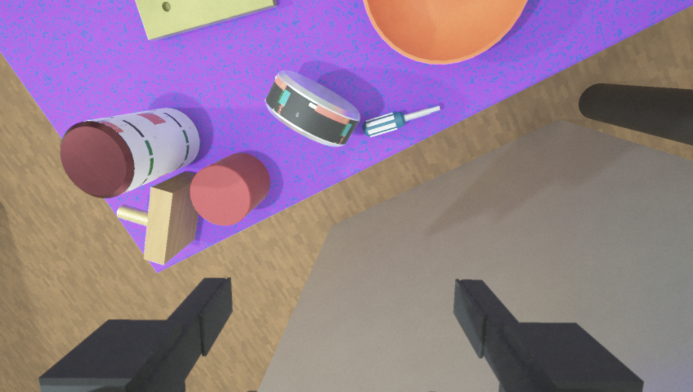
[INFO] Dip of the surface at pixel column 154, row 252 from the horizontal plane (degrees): 0
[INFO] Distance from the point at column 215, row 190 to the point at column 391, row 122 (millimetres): 185
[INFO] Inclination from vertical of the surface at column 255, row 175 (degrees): 0
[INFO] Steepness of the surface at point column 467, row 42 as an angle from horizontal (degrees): 51
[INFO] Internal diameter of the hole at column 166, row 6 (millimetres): 9
